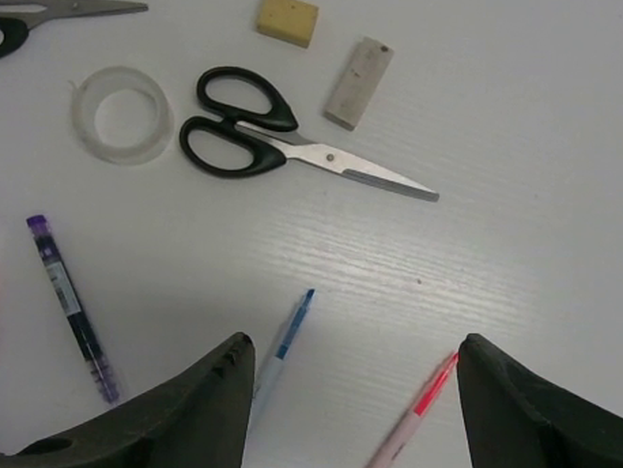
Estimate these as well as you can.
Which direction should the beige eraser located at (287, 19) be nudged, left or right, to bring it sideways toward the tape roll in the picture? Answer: Left.
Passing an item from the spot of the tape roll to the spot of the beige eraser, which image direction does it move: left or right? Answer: Right.
